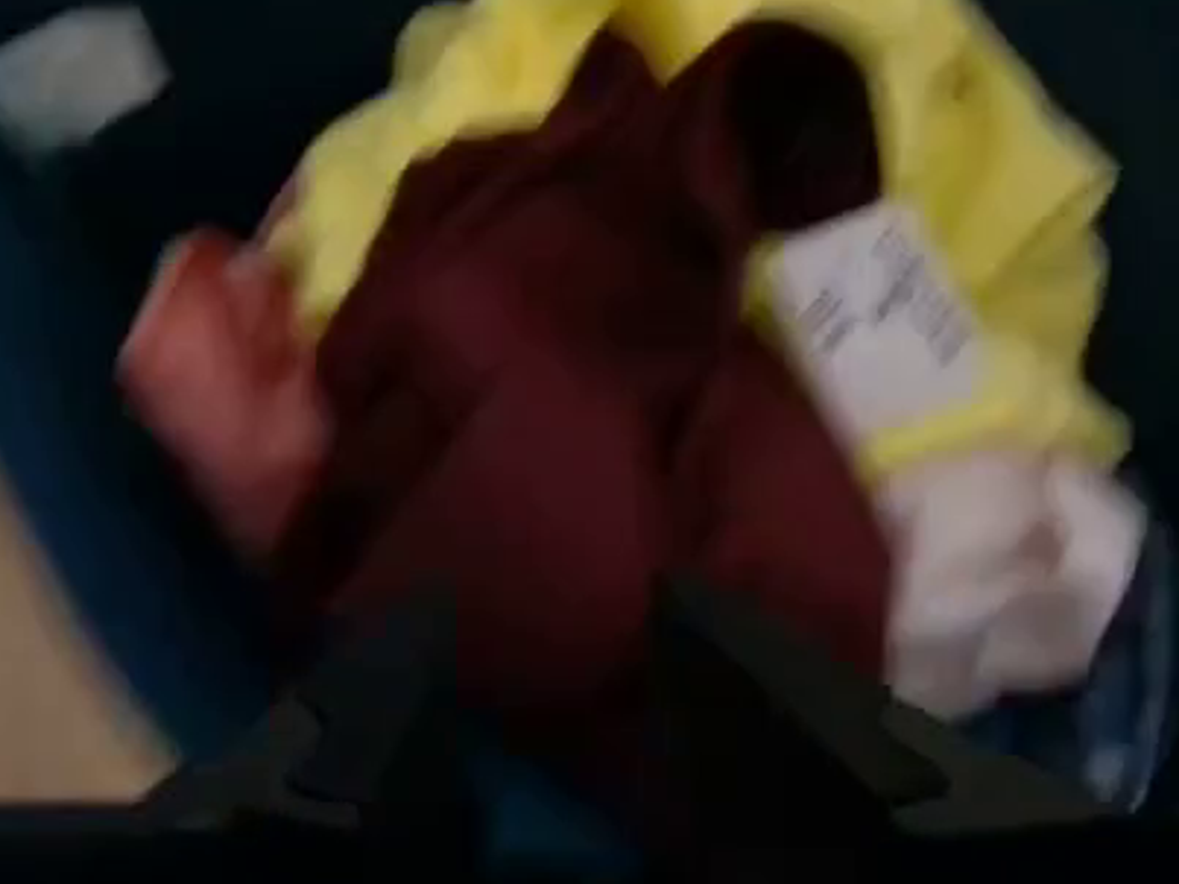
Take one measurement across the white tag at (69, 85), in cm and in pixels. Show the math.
True size ~ 3.3 cm
Edge pixels: (39, 28), (94, 132)
Size in the image = sqrt((94 - 39)**2 + (132 - 28)**2) = 118 px
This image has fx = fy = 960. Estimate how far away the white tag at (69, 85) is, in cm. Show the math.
Distance = focal length * true size / size in the image = 960 * 3.3 / 118 = 26.8 cm
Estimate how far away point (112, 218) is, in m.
0.319
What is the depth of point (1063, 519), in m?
0.215
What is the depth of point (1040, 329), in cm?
28.3
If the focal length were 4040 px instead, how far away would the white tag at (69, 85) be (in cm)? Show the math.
Distance = focal length * true size / size in the image = 4040 * 3.3 / 118 = 113.0 cm
